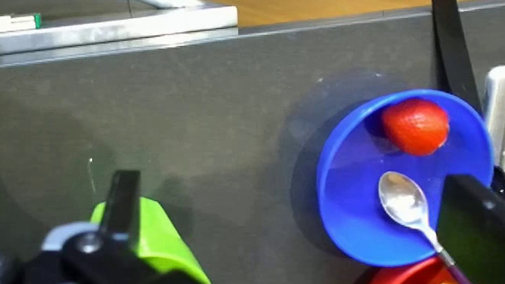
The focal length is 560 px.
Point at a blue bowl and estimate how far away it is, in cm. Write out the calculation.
Pixel: (360, 155)
Edge pixels: (338, 247), (458, 98)
Apparent size = √((458 − 338)² + (247 − 98)²) = 191 px
Physical size ≈ 13.9 cm
Depth = focal length × physical size / apparent size = 560 × 13.9 / 191 = 40.8 cm
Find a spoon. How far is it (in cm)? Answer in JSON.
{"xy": [400, 193], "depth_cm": 45.0}
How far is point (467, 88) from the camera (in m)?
0.434
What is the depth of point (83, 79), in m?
0.389
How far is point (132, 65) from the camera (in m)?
0.392
